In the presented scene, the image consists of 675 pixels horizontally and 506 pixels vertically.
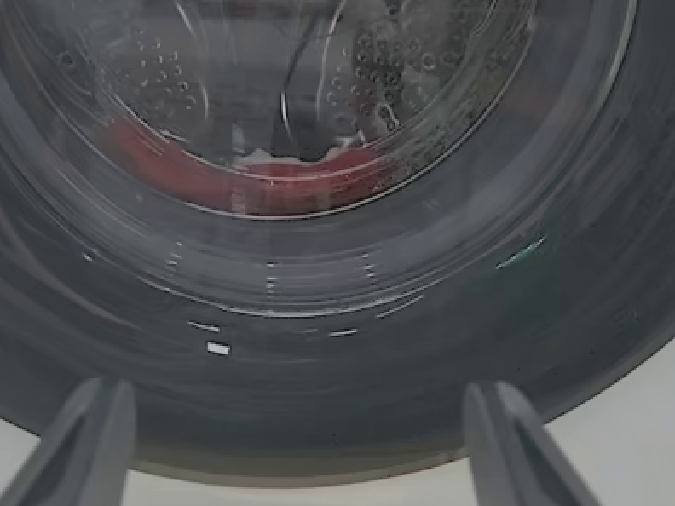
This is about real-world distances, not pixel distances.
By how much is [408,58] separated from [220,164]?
0.114 m

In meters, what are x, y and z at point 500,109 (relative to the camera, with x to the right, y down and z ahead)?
(0.084, -0.072, 0.440)

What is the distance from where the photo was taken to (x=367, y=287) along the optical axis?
0.440m

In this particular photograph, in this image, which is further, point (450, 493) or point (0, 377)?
point (450, 493)

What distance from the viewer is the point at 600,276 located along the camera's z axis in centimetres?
40.4

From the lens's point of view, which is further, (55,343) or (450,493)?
(450,493)

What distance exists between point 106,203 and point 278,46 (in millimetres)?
117

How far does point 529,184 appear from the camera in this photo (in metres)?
0.426

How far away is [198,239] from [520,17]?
0.641ft

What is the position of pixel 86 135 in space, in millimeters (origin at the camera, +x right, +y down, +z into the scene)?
(-125, -57, 417)

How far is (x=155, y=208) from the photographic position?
0.438m

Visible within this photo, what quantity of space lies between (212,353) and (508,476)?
0.332 metres

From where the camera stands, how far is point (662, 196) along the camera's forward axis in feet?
1.278

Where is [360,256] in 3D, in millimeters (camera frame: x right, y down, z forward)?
(12, 4, 439)

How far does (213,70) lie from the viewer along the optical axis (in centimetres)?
43.0

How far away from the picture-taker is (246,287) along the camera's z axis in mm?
436

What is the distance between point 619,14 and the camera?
393 millimetres

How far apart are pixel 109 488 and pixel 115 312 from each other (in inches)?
12.50

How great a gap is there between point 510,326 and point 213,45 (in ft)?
0.667

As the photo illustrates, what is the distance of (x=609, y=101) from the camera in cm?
39.7
